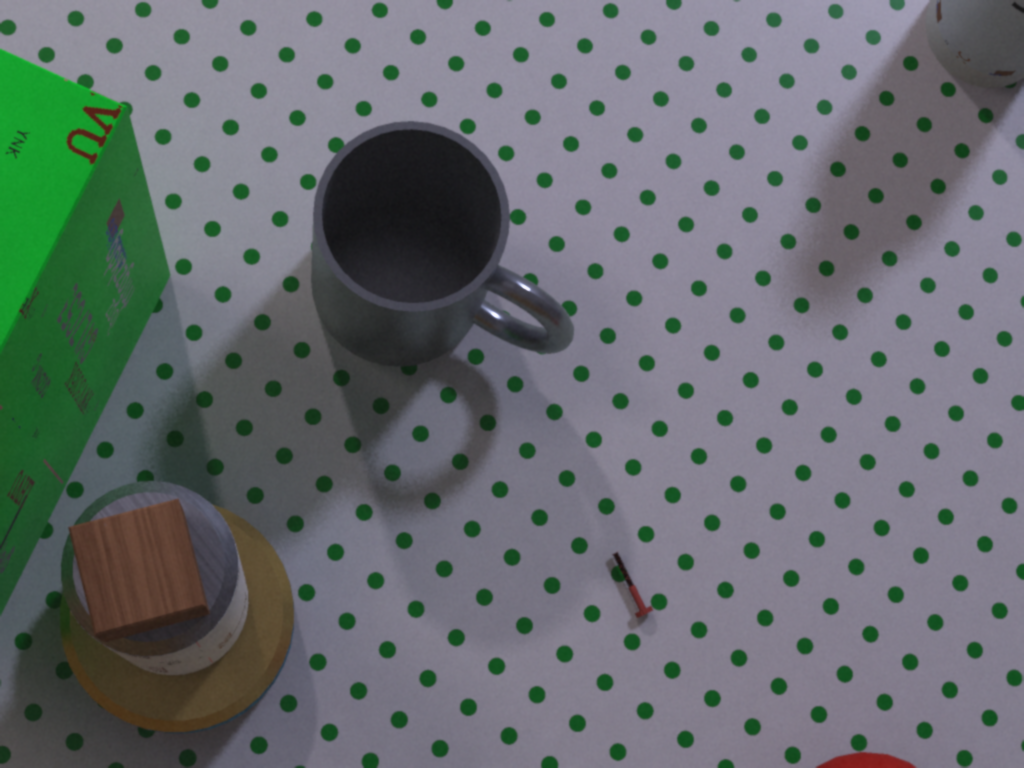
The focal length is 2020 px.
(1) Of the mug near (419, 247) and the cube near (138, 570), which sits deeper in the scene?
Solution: mug
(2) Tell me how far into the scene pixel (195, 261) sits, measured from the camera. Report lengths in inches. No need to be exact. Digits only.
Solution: 31
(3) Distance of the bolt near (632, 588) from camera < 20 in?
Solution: no
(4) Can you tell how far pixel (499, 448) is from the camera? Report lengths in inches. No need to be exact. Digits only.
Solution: 31
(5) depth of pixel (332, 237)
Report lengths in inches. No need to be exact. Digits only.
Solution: 31
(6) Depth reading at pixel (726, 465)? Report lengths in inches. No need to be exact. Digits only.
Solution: 32
